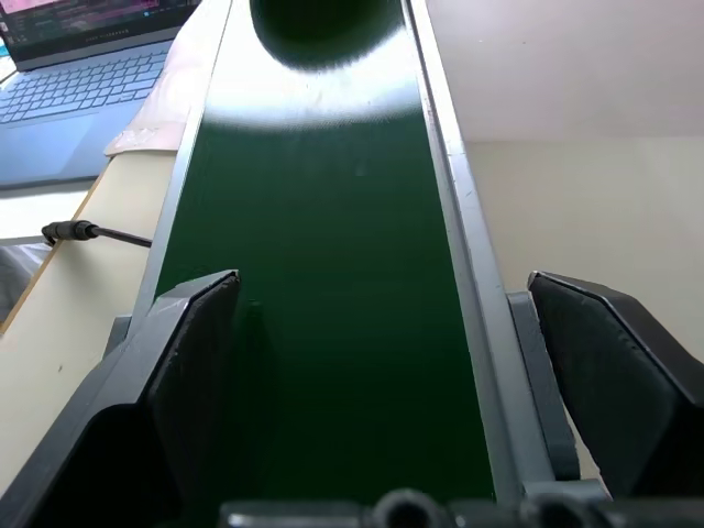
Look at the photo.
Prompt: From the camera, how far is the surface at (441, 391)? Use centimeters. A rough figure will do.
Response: 9 cm from the camera.

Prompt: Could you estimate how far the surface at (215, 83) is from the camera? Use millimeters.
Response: Depth: 165 mm.

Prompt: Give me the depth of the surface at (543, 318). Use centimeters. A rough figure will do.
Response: It's about 10 cm away.

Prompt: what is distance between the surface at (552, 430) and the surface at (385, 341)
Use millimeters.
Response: approx 38 mm

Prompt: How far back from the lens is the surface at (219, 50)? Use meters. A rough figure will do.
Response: The depth is 0.18 m.

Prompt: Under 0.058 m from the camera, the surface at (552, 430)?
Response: No

